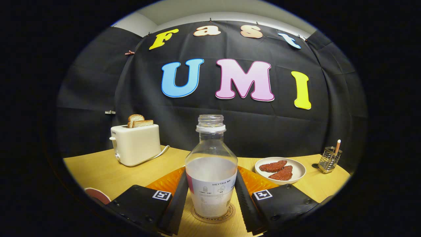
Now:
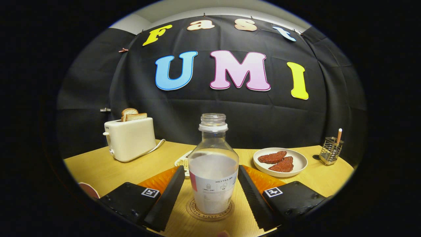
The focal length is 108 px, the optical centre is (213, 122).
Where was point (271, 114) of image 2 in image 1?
[274, 124]
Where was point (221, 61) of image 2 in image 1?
[226, 70]
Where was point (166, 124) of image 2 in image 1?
[172, 131]
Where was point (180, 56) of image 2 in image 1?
[186, 63]
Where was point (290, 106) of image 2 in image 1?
[293, 116]
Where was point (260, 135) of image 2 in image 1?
[262, 144]
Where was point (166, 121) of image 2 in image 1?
[171, 128]
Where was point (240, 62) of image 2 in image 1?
[246, 72]
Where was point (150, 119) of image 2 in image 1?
[156, 126]
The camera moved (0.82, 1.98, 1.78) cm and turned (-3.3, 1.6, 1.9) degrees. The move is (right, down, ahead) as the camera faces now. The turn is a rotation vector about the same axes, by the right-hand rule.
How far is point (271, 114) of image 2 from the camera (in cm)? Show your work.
In image 1: (274, 124)
Lens distortion: too large to triangulate
Depth by eye: about 53.0 cm
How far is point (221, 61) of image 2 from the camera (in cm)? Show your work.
In image 1: (226, 70)
Lens distortion: too large to triangulate
Depth by eye: about 53.7 cm
